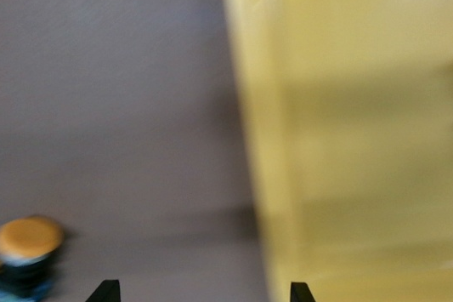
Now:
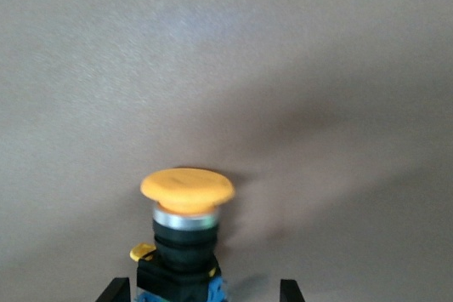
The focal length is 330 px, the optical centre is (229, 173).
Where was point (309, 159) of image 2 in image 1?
[97, 229]
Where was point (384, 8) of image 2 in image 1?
[145, 163]
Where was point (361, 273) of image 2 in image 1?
[124, 297]
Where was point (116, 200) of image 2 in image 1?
out of view
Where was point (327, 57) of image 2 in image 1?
[111, 179]
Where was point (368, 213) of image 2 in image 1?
[129, 266]
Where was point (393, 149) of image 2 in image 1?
[145, 236]
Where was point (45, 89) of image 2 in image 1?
out of view
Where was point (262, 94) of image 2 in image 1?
[72, 188]
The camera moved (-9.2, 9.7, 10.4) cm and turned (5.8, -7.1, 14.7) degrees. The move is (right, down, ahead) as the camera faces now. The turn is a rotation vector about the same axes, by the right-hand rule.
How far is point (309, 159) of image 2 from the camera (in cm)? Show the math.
Same point in image 1: (97, 229)
Lens distortion: small
Corrected for the turn = (97, 229) rotated by (-5.8, 7.1, -14.7) degrees = (161, 287)
Disparity in x = 161 − 309 = -148 px
Pixels from centre = 161 − 229 = -68 px
Depth = (focal length × move right − pixels from centre × move ahead) / disparity = (330 × (-9.2) − (-68) × 10.4) / (-148) = (-3036 − (-707.2)) / (-148) = -2328.8 / (-148) = 15.7 cm
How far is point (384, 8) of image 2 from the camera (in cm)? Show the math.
Same point in image 1: (145, 163)
Lens distortion: small
Corrected for the turn = (145, 163) rotated by (-5.8, 7.1, -14.7) degrees = (191, 212)
Disparity in y = 212 − 8 = 204 px
Pixels from centre = 212 − 173 = 39 px
Depth = (focal length × move down − pixels from centre × move ahead) / disparity = (330 × 9.7 − 39 × 10.4) / 204 = (3201 − 405.6) / 204 = 2795.4 / 204 = 13.7 cm
